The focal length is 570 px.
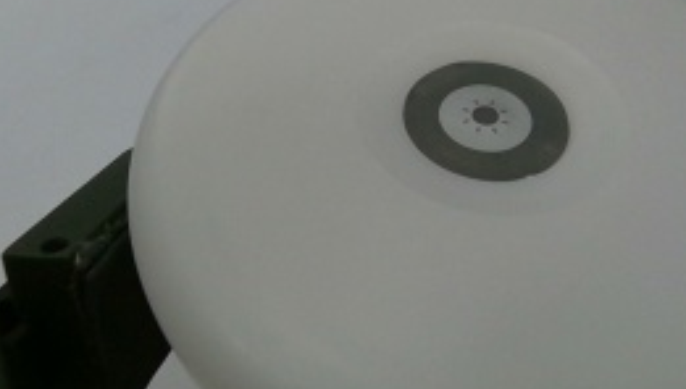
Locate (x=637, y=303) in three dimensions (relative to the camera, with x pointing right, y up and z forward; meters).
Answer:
(0.031, -0.012, 0.058)

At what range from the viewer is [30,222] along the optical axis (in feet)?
0.70

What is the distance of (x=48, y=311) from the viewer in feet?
0.27

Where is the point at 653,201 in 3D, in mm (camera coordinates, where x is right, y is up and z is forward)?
(37, -1, 65)

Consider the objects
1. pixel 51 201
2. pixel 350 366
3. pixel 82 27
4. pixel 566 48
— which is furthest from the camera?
pixel 82 27

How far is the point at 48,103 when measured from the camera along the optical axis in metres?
0.25

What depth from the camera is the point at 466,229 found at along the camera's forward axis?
0.06 metres

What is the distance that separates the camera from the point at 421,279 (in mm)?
61

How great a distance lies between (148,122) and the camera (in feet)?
0.26

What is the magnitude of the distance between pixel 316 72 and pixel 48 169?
7.21 inches

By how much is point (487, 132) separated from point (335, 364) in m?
0.03

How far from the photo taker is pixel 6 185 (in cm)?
22.4

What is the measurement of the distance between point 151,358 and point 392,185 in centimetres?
5.1

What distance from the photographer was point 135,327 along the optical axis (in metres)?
0.09

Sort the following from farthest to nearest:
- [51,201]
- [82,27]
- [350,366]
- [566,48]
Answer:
1. [82,27]
2. [51,201]
3. [566,48]
4. [350,366]

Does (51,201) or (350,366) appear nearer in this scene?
(350,366)

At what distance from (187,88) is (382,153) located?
2.9 centimetres

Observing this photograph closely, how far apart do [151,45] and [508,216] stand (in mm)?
240

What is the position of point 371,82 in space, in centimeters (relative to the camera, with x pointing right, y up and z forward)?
(0.4, 1.5, 7.8)

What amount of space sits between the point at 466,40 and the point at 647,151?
30 millimetres

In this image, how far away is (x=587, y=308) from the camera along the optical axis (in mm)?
59

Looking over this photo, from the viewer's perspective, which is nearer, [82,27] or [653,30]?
[653,30]

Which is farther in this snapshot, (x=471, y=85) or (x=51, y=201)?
(x=51, y=201)
